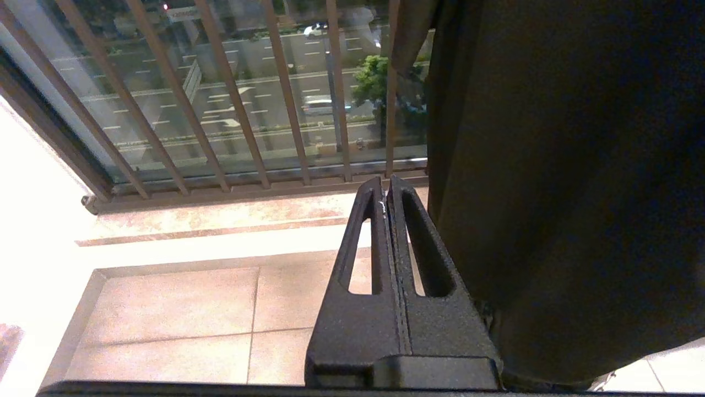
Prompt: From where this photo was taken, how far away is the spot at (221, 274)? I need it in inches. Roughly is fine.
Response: I'd estimate 50 inches.

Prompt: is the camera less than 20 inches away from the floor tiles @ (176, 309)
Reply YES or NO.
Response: NO

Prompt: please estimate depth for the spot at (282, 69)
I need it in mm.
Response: About 854 millimetres from the camera.

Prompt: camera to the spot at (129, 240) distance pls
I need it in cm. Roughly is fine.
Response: Maybe 109 centimetres.

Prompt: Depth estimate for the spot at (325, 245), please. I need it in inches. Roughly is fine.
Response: Estimated at 49 inches.

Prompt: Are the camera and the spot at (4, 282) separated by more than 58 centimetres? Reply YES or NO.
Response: YES

